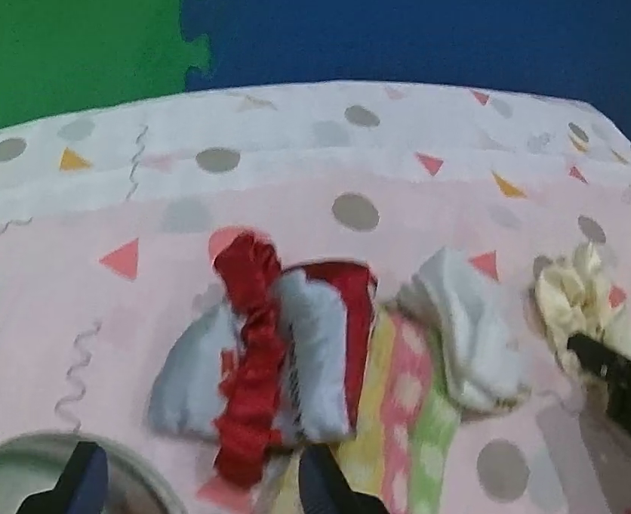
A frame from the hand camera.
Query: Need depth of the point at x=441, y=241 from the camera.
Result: 30.4 cm
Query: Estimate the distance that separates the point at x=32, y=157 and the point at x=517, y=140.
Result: 43.9 cm
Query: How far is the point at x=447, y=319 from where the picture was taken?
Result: 21.0 cm
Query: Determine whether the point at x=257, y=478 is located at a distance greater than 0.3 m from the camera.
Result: No
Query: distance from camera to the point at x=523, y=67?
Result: 49.1 cm
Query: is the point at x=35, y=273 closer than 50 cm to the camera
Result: Yes
